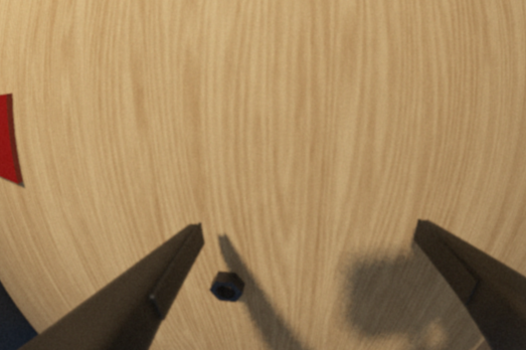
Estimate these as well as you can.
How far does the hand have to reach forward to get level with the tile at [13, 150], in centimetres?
0.6 cm more.
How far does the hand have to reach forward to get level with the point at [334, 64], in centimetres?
1.1 cm more.
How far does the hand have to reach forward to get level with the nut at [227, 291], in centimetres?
1.3 cm more.
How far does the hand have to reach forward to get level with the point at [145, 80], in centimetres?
1.0 cm more.
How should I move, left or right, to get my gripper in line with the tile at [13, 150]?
Should be left.
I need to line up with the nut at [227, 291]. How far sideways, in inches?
For the nut at [227, 291]: 1.7 in left.
